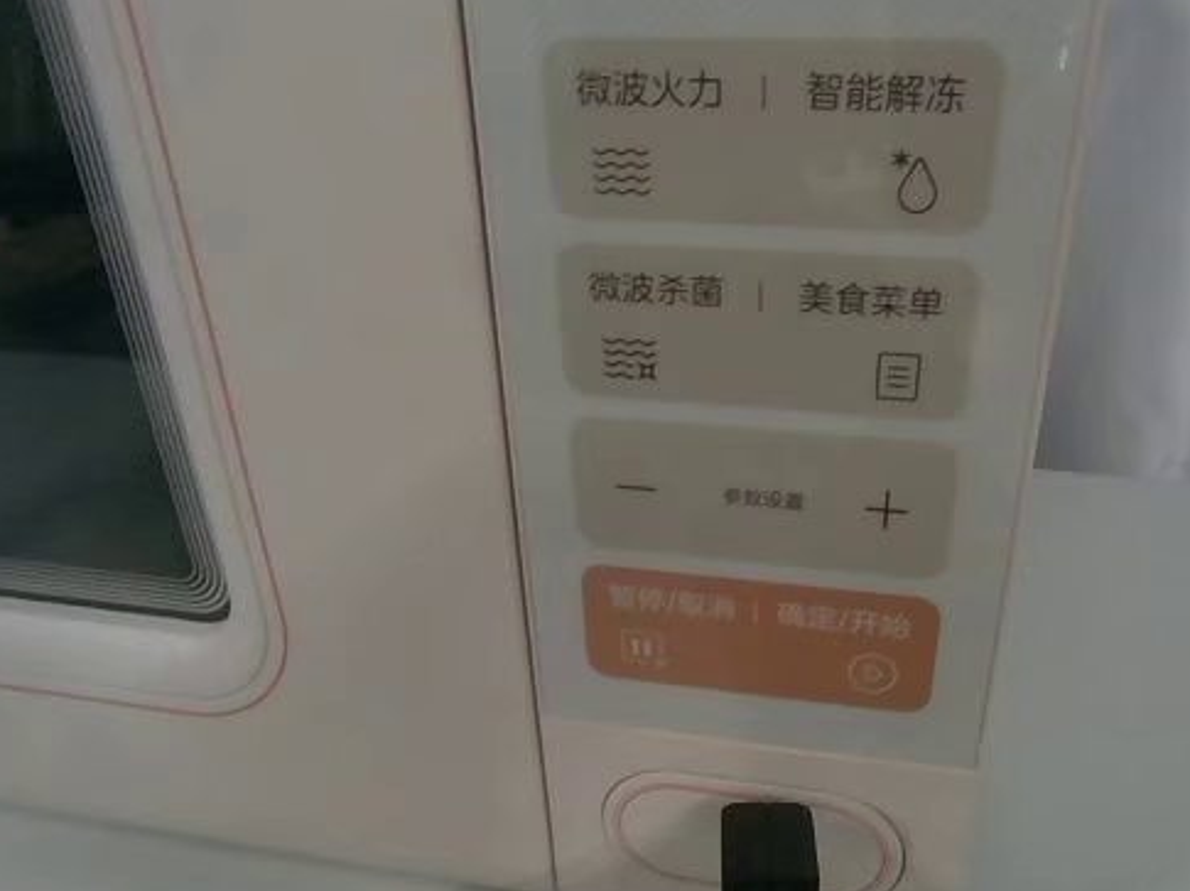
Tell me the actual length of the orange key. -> 5.9cm
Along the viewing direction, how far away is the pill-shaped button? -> 18.6cm
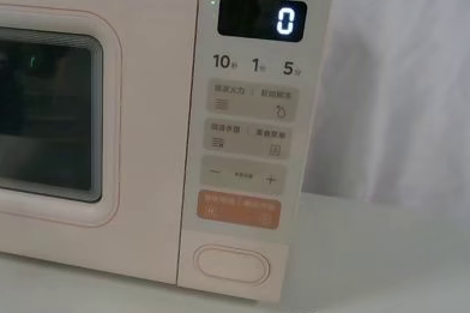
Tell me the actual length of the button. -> 5.5cm
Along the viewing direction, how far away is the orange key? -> 33.6cm
